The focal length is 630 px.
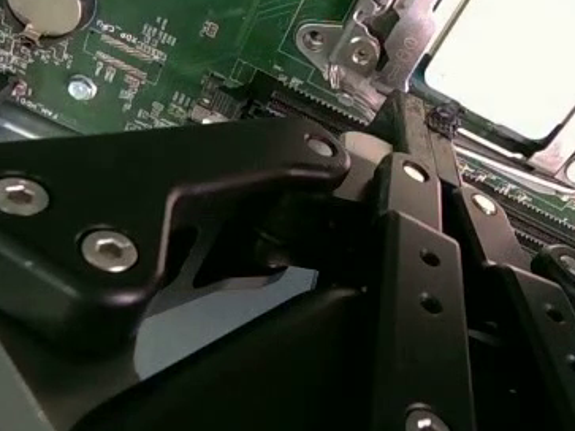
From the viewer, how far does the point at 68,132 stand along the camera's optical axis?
0.20 meters

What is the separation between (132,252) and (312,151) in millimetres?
43

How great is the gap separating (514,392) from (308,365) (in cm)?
2.9

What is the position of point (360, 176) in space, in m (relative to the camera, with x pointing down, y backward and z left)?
(-0.007, -0.116, -0.014)

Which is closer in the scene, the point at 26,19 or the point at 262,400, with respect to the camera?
the point at 262,400

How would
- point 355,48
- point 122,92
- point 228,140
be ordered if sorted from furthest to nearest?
point 122,92 → point 355,48 → point 228,140

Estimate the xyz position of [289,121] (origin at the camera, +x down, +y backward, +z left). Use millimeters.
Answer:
(-17, -112, 0)

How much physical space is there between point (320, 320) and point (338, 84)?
0.10 meters

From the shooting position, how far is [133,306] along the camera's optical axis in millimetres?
71

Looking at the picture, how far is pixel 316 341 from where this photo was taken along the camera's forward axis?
8.0 centimetres

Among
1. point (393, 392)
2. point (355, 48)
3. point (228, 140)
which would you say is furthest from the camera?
point (355, 48)

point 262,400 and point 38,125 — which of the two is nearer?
point 262,400

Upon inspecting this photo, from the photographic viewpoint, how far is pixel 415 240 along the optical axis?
9.3 centimetres

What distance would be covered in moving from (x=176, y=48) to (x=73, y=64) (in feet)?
0.10

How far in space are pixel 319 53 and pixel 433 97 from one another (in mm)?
33

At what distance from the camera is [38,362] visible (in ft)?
0.23

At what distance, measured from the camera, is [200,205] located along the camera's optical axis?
91 millimetres

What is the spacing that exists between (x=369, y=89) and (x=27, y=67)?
98 millimetres

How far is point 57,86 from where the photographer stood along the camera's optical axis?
188mm

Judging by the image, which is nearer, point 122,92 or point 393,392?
point 393,392

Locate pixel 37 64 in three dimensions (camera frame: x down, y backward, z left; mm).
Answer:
(-43, -184, 71)

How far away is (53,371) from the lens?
7.1 cm

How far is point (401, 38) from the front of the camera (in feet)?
0.49
